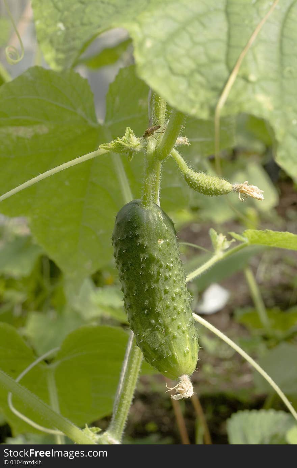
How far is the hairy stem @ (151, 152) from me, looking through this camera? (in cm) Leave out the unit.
42
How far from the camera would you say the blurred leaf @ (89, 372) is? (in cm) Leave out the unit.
59
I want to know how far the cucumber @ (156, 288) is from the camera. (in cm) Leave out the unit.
41
